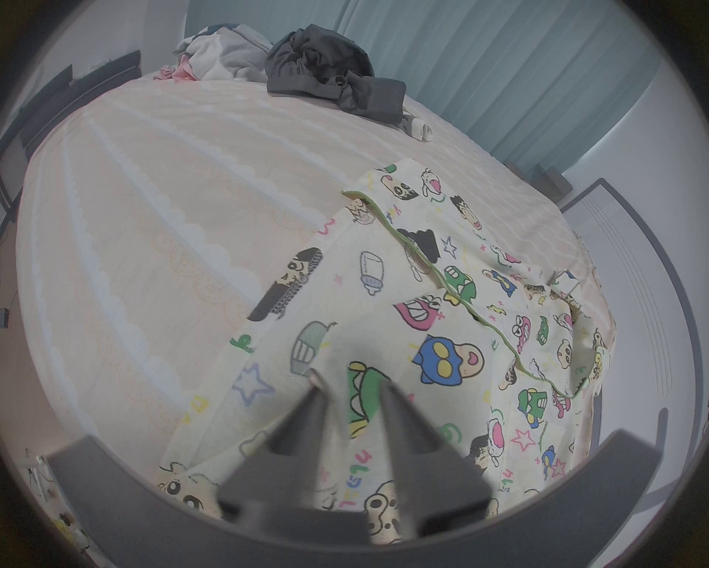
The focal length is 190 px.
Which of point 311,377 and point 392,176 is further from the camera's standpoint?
point 392,176

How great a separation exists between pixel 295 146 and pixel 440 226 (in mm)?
194

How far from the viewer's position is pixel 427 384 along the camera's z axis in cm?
12.4

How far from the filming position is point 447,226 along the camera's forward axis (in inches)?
7.81

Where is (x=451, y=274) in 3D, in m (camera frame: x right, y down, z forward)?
(0.095, -0.010, 0.174)

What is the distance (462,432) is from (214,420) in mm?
159

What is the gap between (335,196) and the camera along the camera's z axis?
0.575 ft

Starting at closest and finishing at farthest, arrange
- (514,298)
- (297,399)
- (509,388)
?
(297,399)
(509,388)
(514,298)

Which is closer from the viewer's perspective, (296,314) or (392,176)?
(296,314)

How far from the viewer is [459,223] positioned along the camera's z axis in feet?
0.719

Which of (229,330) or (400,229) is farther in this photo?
(400,229)

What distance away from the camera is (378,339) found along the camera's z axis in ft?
0.425

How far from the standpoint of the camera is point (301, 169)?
17.8cm

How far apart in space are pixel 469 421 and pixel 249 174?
27.9 cm

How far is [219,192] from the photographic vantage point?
13.3cm

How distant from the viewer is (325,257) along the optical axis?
139 mm

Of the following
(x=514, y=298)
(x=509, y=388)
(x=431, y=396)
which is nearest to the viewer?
(x=431, y=396)

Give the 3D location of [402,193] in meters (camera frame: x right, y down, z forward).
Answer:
(0.053, -0.099, 0.195)

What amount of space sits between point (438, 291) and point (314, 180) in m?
0.161

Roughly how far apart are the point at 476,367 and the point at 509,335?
8.0 centimetres

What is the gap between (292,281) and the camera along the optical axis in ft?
0.408

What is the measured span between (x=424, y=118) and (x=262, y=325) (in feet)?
2.705

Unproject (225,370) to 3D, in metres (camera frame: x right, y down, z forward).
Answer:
(-0.071, 0.048, 0.089)
